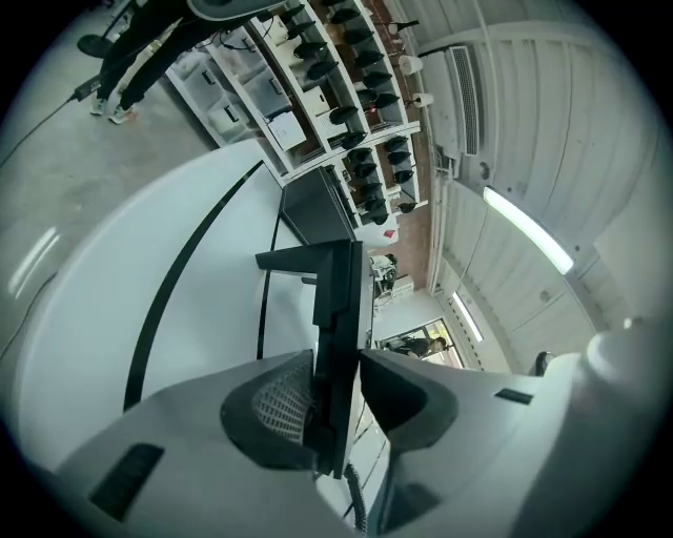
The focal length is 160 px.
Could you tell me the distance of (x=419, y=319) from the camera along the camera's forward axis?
4478 millimetres

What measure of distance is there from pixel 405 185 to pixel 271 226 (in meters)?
2.497

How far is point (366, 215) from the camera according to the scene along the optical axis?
2.228 m

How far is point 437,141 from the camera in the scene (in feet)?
5.670

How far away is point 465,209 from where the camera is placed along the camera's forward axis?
2324 millimetres

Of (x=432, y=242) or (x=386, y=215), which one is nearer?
(x=386, y=215)

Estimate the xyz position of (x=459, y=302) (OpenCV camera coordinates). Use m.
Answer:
(2.776, 0.688, 3.020)

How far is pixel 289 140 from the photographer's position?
1.268m

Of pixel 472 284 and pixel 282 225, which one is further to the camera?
pixel 472 284

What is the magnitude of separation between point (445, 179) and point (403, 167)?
947 mm

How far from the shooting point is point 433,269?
12.741ft

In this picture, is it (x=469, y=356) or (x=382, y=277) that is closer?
(x=382, y=277)

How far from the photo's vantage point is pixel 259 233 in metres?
0.190

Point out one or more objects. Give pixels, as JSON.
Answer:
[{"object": "handset", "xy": [337, 298]}]

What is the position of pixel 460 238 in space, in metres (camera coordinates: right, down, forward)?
(2.648, -0.713, 2.841)

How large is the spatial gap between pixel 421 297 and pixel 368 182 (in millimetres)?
4269

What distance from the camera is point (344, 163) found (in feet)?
5.479

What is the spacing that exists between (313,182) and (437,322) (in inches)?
213.35
